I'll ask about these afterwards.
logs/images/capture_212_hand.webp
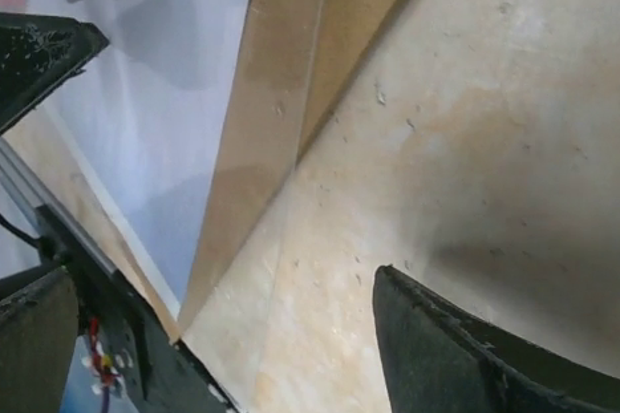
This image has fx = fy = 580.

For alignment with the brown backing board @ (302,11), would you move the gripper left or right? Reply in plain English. Right, no doubt.
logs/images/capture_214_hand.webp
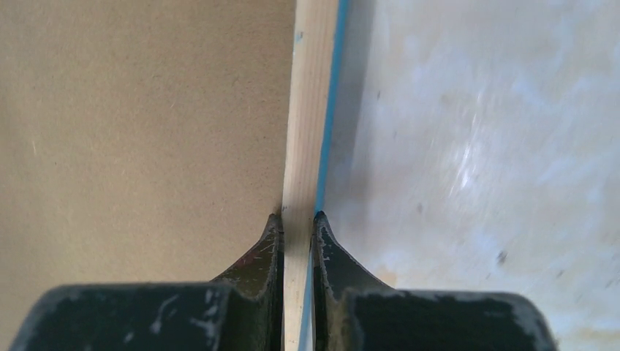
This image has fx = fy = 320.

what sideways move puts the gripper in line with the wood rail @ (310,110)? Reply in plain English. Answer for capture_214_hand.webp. 4 mm to the right to line up with the wood rail @ (310,110).
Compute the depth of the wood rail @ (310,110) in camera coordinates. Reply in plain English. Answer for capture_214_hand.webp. That's 131 mm.
